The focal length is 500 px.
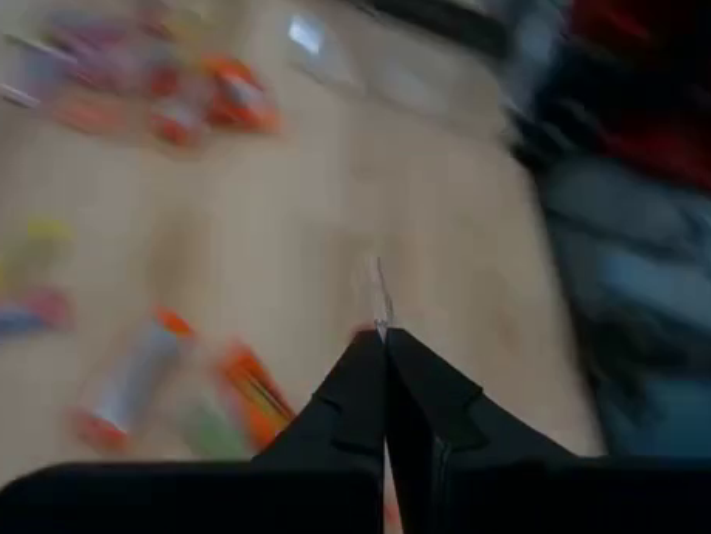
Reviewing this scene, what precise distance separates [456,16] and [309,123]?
33.1cm

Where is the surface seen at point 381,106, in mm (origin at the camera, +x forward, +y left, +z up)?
(509, -25, 163)

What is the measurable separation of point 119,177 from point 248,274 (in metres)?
0.114

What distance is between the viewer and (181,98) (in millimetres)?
384

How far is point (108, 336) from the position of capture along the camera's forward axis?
0.280 meters

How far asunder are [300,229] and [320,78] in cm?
19.7

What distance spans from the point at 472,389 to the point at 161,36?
46.0 centimetres

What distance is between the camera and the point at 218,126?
40.4cm

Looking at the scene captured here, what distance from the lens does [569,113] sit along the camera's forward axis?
0.724 meters

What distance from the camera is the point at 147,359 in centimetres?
26.3

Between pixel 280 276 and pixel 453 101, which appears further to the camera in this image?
pixel 453 101

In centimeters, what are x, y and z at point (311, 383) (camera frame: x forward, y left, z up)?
(31.5, 2.8, -7.3)

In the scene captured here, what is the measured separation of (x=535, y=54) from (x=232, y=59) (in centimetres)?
34.6

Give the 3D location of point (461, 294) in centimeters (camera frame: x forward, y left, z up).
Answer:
(40.9, -8.4, -2.2)

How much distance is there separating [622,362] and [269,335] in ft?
0.863

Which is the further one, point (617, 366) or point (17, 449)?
point (617, 366)

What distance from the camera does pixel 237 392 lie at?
0.919 feet

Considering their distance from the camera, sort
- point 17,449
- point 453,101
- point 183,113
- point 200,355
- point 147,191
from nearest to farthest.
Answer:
point 17,449, point 200,355, point 147,191, point 183,113, point 453,101

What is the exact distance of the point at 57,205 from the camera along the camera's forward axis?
0.311m

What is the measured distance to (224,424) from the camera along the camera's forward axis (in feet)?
0.890

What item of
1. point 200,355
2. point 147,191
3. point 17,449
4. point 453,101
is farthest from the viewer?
point 453,101

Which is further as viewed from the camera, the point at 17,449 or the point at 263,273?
the point at 263,273

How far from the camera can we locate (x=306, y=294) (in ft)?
1.147
